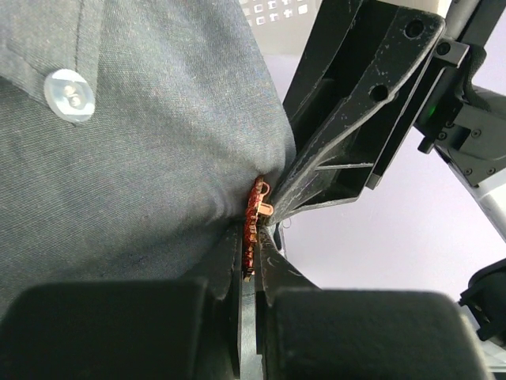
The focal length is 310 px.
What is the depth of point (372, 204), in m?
0.696
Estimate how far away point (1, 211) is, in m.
0.075
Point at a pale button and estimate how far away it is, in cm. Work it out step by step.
Position in the image: (67, 93)
Endpoints: (49, 106), (89, 86)
Span in the image = √((89 − 49)² + (106 − 86)²) = 45 px
Physical span ≈ 1.1 cm
Distance = focal length × physical span / span in the image = 310 × 1.1 / 45 = 7.6 cm
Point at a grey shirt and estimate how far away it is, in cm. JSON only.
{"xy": [127, 193], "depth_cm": 9.9}
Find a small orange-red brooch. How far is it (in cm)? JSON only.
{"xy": [255, 209], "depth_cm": 12.8}
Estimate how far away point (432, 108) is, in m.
0.229
